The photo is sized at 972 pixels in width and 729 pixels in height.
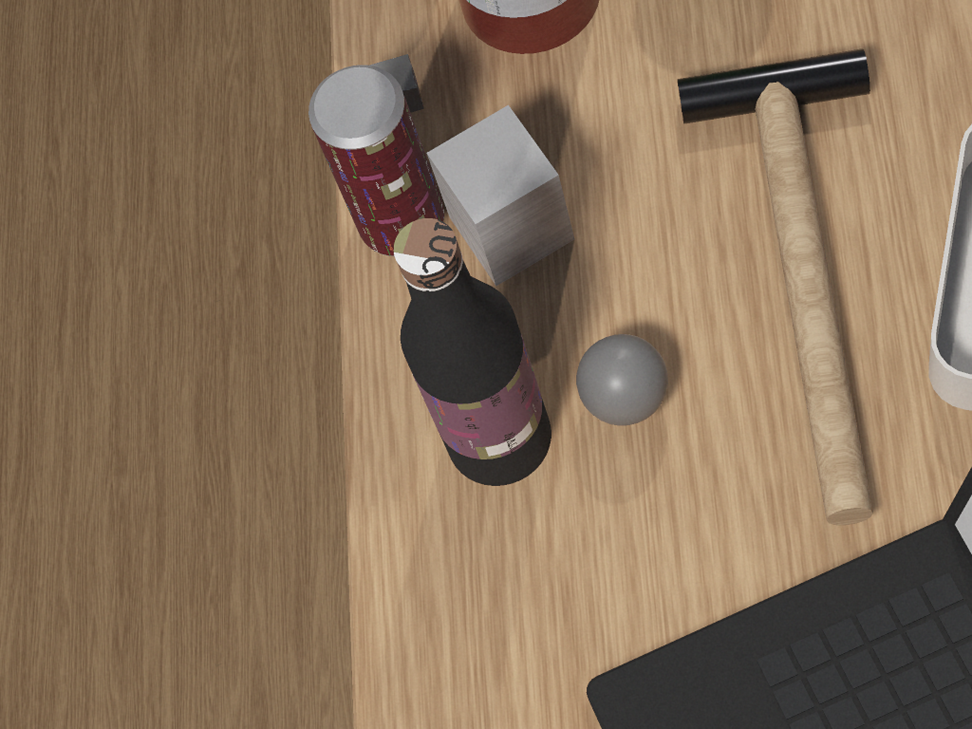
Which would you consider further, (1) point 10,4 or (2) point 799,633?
(1) point 10,4

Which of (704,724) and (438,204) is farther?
(438,204)

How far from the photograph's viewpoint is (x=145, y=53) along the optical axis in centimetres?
232.7

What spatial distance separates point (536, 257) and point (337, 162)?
0.143 m

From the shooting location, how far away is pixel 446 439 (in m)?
1.149

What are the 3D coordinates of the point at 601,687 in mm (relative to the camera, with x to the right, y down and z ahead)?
(61, 170, 1117)

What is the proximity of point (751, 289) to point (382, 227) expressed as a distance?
8.46 inches

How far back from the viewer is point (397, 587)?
1.171 meters

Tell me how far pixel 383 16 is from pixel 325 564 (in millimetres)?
825

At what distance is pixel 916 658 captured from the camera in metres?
1.098

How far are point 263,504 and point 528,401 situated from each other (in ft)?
3.258

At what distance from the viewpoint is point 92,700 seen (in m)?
2.021

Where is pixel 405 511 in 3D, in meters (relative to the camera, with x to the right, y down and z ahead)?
(-0.045, 0.082, 1.190)

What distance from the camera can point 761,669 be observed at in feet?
3.631

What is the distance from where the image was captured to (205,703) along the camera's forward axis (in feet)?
6.568

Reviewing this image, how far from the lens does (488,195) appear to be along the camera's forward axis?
117.8 cm

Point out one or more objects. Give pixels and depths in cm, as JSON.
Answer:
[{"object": "can", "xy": [374, 153], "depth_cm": 114.8}, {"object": "bottle", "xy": [469, 361], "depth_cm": 105.2}]

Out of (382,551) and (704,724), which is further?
(382,551)
